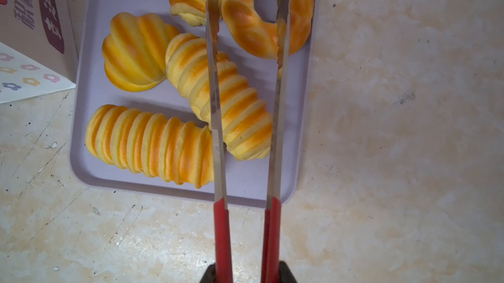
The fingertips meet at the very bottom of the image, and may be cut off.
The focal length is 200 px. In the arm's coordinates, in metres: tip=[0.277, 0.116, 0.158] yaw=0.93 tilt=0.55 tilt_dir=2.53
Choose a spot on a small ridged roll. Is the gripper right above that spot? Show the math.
Small ridged roll: at (145, 143)
Going straight down, the gripper lands at: (244, 279)
Gap right in the image ≈ -0.100 m
Gap up in the image ≈ 0.080 m
Image right, in the arm's axes = (cos(yaw), sin(yaw)) = (cos(0.93), sin(0.93)) = (0.598, 0.802)
Image up, in the arm's axes = (-sin(yaw), cos(yaw)) = (-0.802, 0.598)
Move = gap right × image right + gap up × image up = -0.100 × (0.598, 0.802) + 0.080 × (-0.802, 0.598) = (-0.124, -0.032) m
Goal = tip + move = (0.277, 0.116) + (-0.124, -0.032) = (0.153, 0.084) m
Distance to move = √((-0.124)² + (-0.032)²) = 0.128 m
Lined up (within 0.02 m)? 0.128 ≥ 0.02, so no
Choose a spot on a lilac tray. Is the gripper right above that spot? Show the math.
Lilac tray: at (96, 92)
Going straight down, the gripper lands at: (244, 279)
Gap right in the image ≈ -0.184 m
Gap up in the image ≈ 0.146 m
Image right, in the arm's axes = (cos(yaw), sin(yaw)) = (cos(0.93), sin(0.93)) = (0.598, 0.802)
Image up, in the arm's axes = (-sin(yaw), cos(yaw)) = (-0.802, 0.598)
Move = gap right × image right + gap up × image up = -0.184 × (0.598, 0.802) + 0.146 × (-0.802, 0.598) = (-0.227, -0.060) m
Goal = tip + move = (0.277, 0.116) + (-0.227, -0.060) = (0.050, 0.056) m
Distance to move = √((-0.227)² + (-0.060)²) = 0.235 m
Lined up (within 0.02 m)? 0.235 ≥ 0.02, so no
